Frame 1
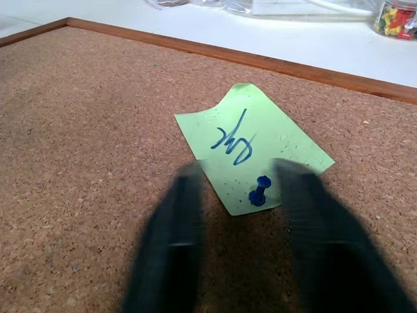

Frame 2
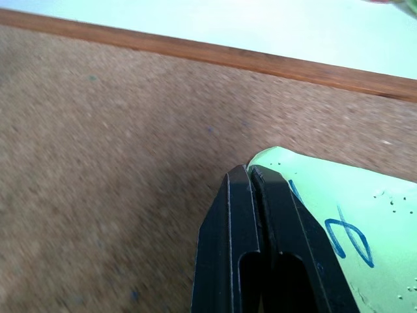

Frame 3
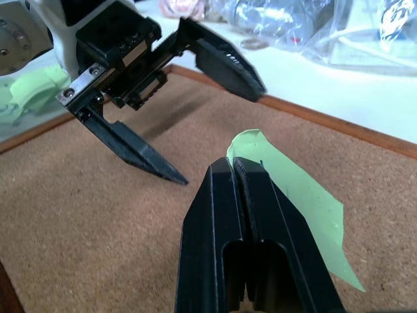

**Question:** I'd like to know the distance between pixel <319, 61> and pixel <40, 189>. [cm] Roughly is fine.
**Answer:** About 38 cm.

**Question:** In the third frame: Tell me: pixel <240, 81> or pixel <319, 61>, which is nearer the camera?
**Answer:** Closer: pixel <240, 81>

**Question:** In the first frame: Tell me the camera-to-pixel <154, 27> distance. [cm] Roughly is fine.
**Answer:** I'd estimate 30 cm.

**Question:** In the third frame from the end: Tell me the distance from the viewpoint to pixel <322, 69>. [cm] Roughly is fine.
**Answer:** Somewhere near 19 cm.

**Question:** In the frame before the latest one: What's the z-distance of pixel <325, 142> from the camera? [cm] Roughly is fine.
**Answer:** I'd estimate 12 cm.

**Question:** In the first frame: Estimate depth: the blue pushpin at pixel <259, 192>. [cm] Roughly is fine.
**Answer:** 10 cm or so.

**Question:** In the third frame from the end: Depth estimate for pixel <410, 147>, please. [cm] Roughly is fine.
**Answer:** About 13 cm.

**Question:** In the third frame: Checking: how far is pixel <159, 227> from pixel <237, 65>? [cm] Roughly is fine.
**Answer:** It comes to 12 cm.

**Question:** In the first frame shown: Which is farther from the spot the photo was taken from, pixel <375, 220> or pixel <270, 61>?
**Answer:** Pixel <270, 61> sits farther back.

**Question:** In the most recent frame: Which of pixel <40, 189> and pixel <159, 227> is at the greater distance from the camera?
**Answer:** It would be pixel <40, 189>.

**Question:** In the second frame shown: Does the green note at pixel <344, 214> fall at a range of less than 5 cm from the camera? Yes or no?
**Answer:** No.

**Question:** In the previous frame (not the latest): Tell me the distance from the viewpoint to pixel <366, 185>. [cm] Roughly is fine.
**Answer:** Somewhere near 10 cm.

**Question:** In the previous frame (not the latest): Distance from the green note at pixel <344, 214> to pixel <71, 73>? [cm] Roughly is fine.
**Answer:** Looks like 15 cm.

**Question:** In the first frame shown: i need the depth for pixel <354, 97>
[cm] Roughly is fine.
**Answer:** I'd say 16 cm.

